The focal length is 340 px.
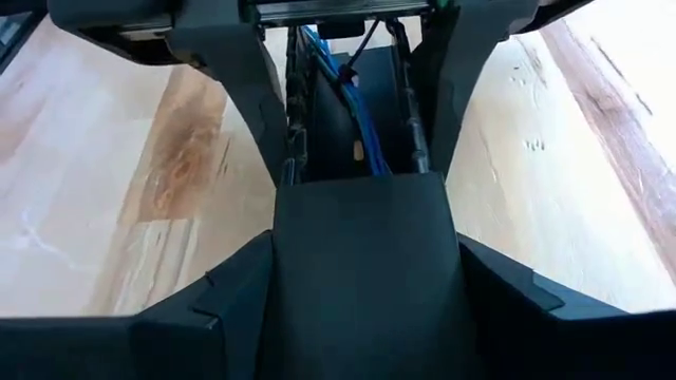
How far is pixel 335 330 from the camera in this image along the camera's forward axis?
82 millimetres

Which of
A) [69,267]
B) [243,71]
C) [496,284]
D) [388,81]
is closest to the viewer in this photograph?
[496,284]

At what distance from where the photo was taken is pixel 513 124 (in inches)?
6.09

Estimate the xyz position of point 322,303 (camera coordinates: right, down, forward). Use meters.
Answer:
(-0.004, 0.028, 0.085)

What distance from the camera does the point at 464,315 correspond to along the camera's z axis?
0.08m

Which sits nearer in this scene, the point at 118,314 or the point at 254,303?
the point at 254,303

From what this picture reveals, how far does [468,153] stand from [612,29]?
0.357ft

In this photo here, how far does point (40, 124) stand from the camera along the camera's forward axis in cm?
21.6

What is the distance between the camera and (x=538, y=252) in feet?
0.41

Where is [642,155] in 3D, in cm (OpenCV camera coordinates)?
(12.2, -1.3, 13.7)

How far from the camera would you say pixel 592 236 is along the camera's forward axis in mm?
124

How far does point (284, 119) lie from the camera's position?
0.390ft

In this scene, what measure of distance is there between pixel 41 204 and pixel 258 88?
15.3 cm

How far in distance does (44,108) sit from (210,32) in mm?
201

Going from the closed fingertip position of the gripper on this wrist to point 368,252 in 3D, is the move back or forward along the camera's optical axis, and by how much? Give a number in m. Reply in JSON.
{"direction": "back", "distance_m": 0.021}

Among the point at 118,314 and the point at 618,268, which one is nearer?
the point at 618,268

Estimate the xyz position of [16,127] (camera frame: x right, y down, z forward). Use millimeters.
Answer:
(-207, -39, 219)

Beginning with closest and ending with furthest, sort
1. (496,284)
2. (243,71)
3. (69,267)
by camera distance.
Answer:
(496,284)
(243,71)
(69,267)

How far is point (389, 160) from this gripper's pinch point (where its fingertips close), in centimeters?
2.9

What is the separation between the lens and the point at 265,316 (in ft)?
0.27

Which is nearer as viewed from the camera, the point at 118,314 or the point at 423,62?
the point at 423,62

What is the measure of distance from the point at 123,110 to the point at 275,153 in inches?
5.48

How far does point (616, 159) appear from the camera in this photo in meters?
0.14

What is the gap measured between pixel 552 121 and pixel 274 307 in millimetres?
143

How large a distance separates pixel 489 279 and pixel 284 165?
2.72 inches

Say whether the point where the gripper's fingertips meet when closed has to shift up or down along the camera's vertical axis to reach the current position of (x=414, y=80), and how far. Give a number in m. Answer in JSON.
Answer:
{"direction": "up", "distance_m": 0.057}

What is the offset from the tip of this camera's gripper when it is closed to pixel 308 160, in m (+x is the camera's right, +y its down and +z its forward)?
(-0.021, -0.028, 0.008)
